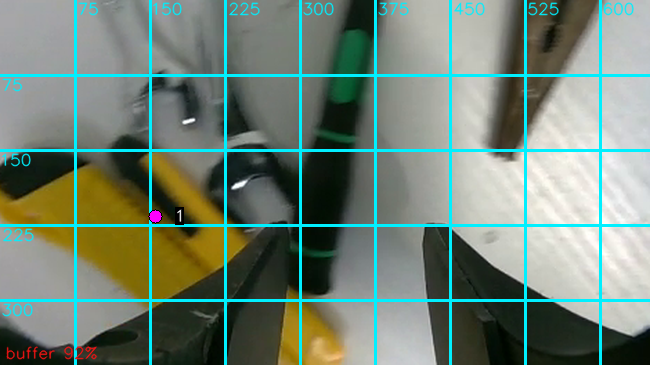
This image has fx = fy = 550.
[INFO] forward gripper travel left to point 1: 1.6 centimeters
